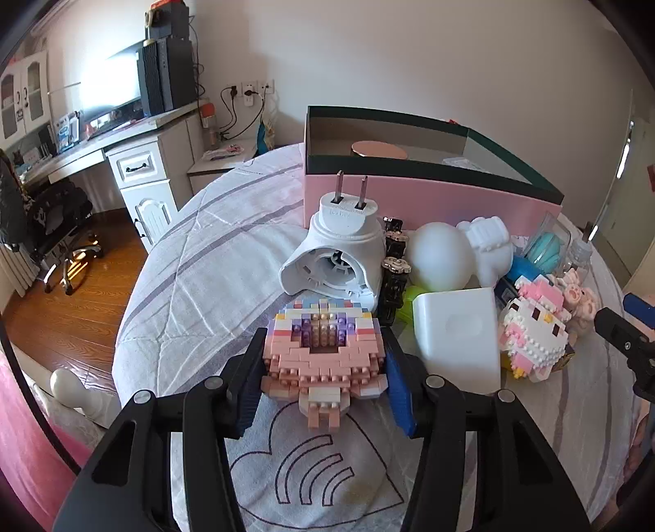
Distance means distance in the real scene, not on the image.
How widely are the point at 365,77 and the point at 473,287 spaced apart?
134.2 cm

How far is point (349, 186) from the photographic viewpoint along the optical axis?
0.167 meters

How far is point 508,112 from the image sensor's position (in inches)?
41.18

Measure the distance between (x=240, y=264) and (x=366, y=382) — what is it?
10.8 centimetres

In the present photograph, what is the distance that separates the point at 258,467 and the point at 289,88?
1.410m

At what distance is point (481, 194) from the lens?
0.172 m

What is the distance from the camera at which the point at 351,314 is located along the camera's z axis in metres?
0.110

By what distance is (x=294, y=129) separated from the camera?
47.86 inches

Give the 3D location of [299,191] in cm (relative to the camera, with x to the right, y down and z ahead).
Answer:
(-2.1, -7.3, 22.9)

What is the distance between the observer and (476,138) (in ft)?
1.047

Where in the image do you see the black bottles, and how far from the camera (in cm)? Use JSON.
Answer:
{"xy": [394, 270], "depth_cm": 12.9}

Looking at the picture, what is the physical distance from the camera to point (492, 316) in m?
0.093

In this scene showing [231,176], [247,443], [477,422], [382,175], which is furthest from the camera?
[231,176]

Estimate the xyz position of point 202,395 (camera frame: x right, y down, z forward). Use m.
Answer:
(-0.037, 0.040, 0.066)

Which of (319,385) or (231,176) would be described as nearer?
(319,385)

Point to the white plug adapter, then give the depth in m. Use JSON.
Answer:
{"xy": [339, 249], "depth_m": 0.122}

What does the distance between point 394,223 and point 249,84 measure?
4.331ft

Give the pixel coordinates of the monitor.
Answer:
(110, 82)

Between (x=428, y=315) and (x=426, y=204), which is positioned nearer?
(x=428, y=315)

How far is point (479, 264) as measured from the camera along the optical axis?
0.417 ft
